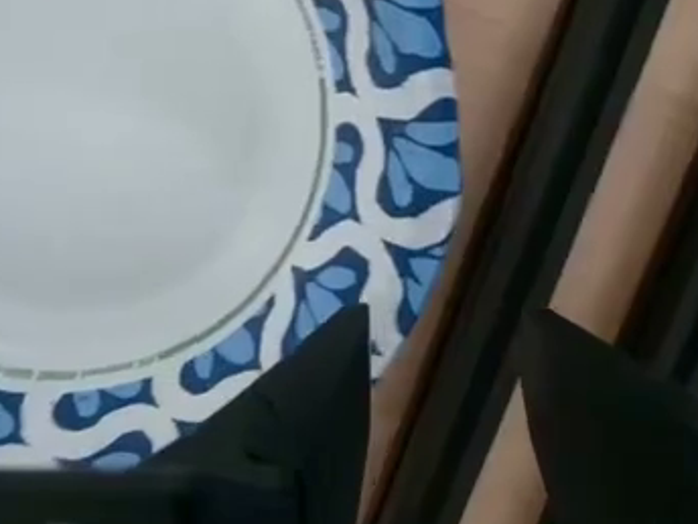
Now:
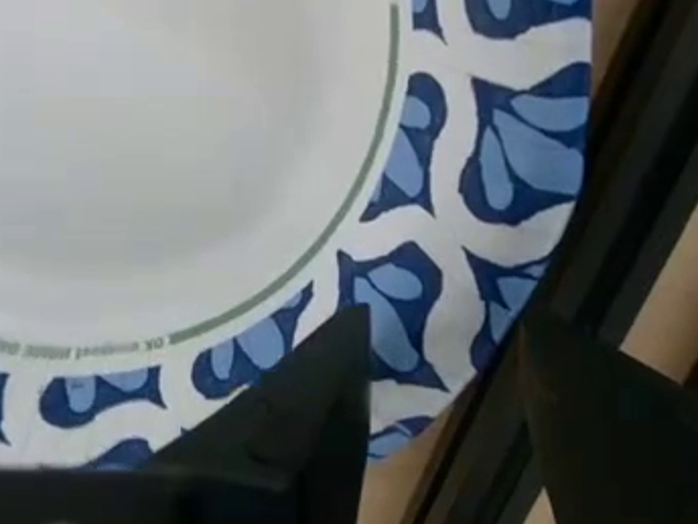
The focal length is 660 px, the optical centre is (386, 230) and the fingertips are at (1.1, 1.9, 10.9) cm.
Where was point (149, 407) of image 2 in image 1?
[144, 408]
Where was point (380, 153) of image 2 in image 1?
[320, 188]
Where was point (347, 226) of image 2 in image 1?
[299, 247]
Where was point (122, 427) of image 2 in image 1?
[123, 425]
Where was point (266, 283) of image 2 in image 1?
[238, 302]
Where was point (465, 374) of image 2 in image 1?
[394, 339]
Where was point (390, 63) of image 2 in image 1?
[322, 121]
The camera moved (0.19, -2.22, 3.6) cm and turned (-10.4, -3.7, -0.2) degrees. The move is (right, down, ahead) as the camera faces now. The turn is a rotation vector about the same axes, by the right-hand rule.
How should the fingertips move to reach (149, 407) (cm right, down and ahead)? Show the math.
Same point in image 1: (144, 408)
Lens distortion: small
Without the rotation = (144, 408) rotated by (10.4, 3.7, 0.2) degrees = (198, 281)
Shift in y = 281 − 407 = -126 px
Pixels from centre = 281 − 230 = 51 px
Depth = (focal length × move down − pixels from centre × move ahead) ÷ shift = (660 × (-2.22) − 51 × 3.6) ÷ (-126) = (-1465.2 − 183.6) ÷ (-126) = -1648.8 ÷ (-126) = 13.1 cm
Right of the camera = (x − centre x) × depth ÷ focal length = (149 − 386) × 13.1 ÷ 660 = -4.7 cm
Down from the camera = (y − centre y) × depth ÷ focal length = (407 − 230) × 13.1 ÷ 660 = 3.5 cm
From the fingertips = (right, down, depth) − fingertips = (-4.7, 3.5, 13.1) − (1.1, 1.9, 10.9) = (-5.8, 1.6, 2.2) cm
Is that point where the fingertips would close? no
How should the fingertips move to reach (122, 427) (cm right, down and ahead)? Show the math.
Same point in image 1: (123, 425)
Lens distortion: small
Without the rotation = (123, 425) rotated by (10.4, 3.7, 0.2) degrees = (179, 296)
Shift in y = 296 − 427 = -131 px
Pixels from centre = 296 − 230 = 66 px
Depth = (focal length × move down − pixels from centre × move ahead) ÷ shift = (660 × (-2.22) − 66 × 3.6) ÷ (-131) = (-1465.2 − 237.6) ÷ (-131) = -1702.8 ÷ (-131) = 13.0 cm
Right of the camera = (x − centre x) × depth ÷ focal length = (122 − 386) × 13.0 ÷ 660 = -5.2 cm
Down from the camera = (y − centre y) × depth ÷ focal length = (427 − 230) × 13.0 ÷ 660 = 3.9 cm
From the fingertips = (right, down, depth) − fingertips = (-5.2, 3.9, 13.0) − (1.1, 1.9, 10.9) = (-6.3, 2.0, 2.1) cm
Is that point where the fingertips would close? no
